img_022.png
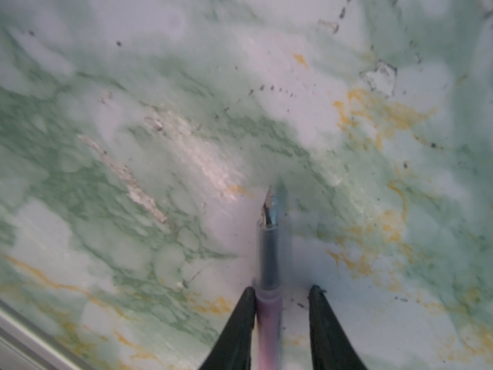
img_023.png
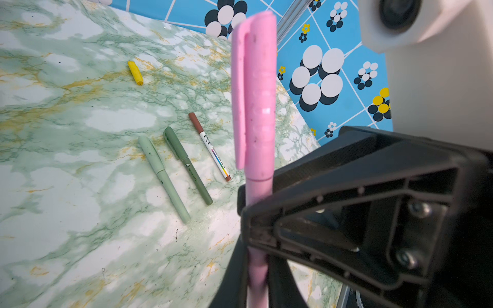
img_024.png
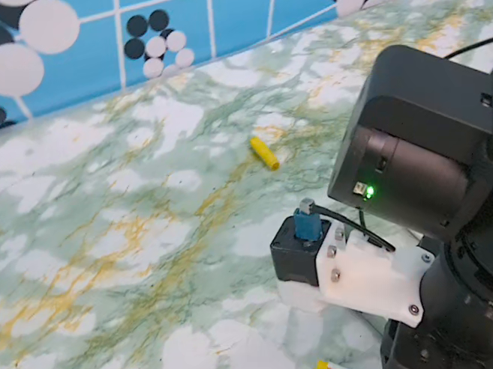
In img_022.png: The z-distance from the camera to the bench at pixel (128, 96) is 8.4 cm.
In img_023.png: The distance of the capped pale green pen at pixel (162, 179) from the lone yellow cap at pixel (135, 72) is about 18.5 cm.
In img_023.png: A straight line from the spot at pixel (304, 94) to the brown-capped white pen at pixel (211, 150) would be 51.2 cm long.
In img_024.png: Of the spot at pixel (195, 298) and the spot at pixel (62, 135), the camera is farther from the spot at pixel (62, 135).
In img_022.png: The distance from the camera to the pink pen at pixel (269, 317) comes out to 9.3 cm.
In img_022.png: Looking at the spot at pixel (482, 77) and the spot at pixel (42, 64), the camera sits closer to the spot at pixel (482, 77).
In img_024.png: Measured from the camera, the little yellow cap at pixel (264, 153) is 52.0 cm away.
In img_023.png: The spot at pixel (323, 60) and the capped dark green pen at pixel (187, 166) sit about 60.3 cm from each other.
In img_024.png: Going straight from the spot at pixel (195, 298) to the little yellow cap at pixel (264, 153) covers 16.4 cm.
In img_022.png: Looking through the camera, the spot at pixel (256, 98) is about 7.4 cm away.
